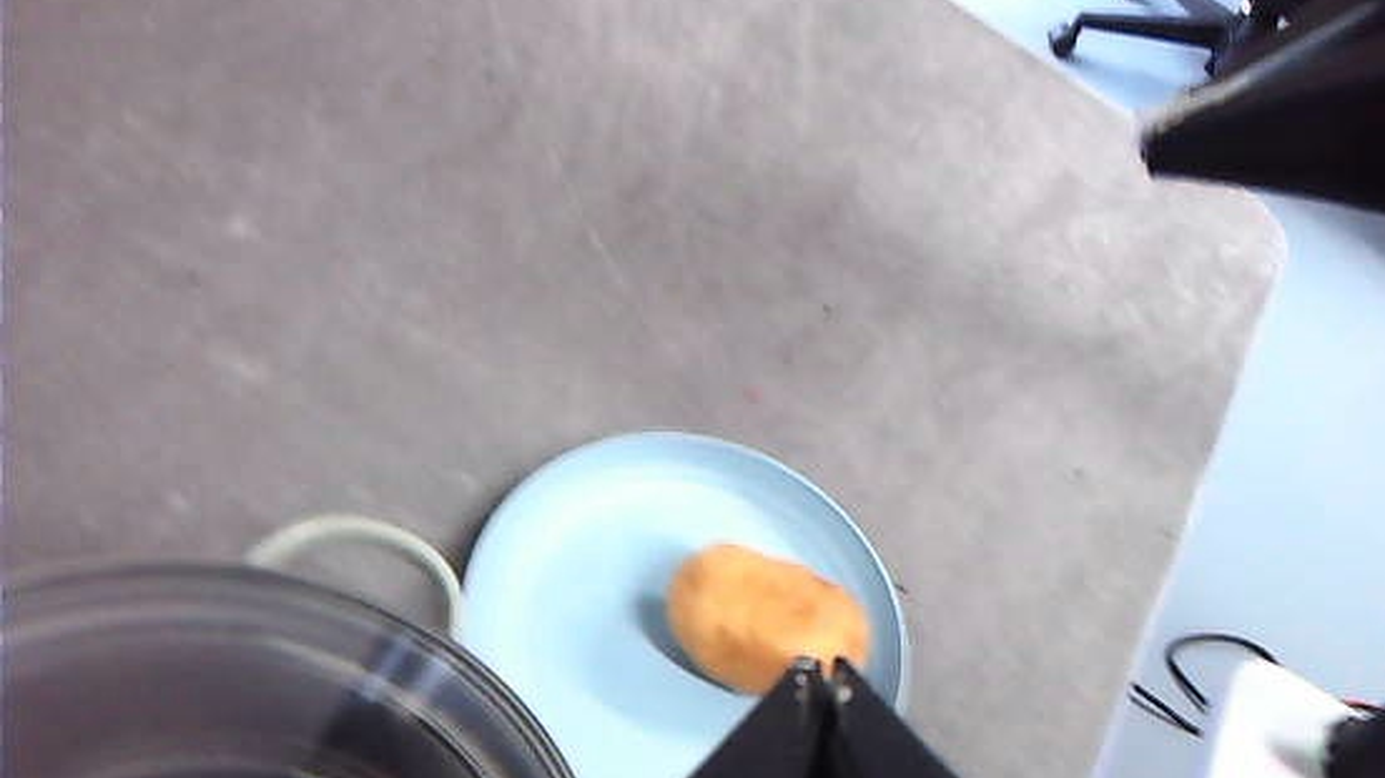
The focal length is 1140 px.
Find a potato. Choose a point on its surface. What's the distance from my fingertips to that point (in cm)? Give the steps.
Where the fingertips would meet: pixel (821, 695), depth: about 13.3 cm
Potato: pixel (748, 613), depth: about 46.2 cm
Ahead = object depth - fingertip depth = 46.2 - 13.3 = 32.9 cm
Right of the fingertips: about -3.0 cm
Down from the fingertips: about 3.3 cm
Straight-line distance = sqrt(ahead^2 + right^2 + down^2) = sqrt(32.9^2 + (-3.0)^2 + 3.3^2) = 33.2 cm
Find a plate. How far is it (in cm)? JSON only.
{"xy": [578, 558], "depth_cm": 50.8}
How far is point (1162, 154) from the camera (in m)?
0.249
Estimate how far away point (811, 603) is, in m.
0.467
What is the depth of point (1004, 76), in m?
0.854
